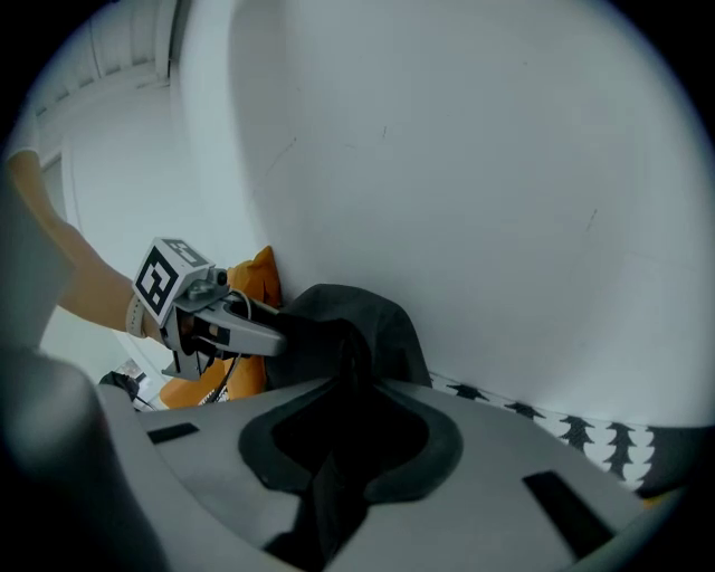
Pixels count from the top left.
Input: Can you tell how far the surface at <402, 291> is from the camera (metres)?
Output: 0.161 metres.
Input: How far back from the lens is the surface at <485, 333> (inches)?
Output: 4.8 inches.
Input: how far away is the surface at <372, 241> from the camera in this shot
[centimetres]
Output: 15.3 centimetres.
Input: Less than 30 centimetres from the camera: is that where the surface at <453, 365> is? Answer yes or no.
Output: Yes.
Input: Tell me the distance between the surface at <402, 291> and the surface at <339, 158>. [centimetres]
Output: 13.6 centimetres.
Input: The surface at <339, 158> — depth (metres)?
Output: 0.126 metres.
